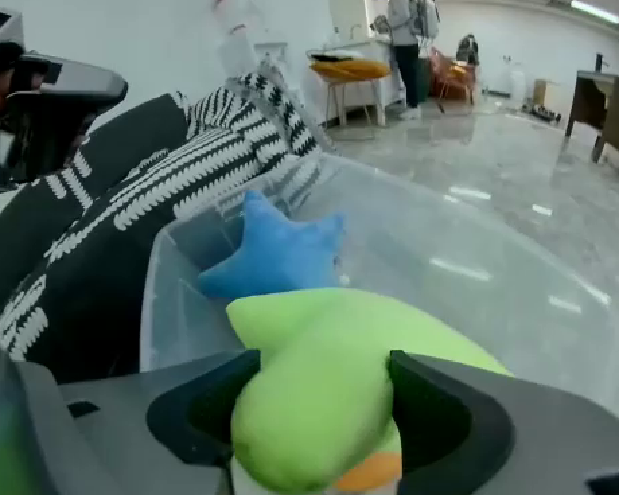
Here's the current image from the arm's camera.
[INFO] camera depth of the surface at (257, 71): 20.1 in
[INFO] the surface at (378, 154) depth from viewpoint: 44.6 in
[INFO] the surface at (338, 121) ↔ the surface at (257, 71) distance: 66.2 in
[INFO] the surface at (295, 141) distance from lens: 24.5 in
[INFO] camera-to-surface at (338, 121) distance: 76.0 in
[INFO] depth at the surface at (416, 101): 62.7 in
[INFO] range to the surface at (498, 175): 28.8 in
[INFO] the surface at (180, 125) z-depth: 31.4 in
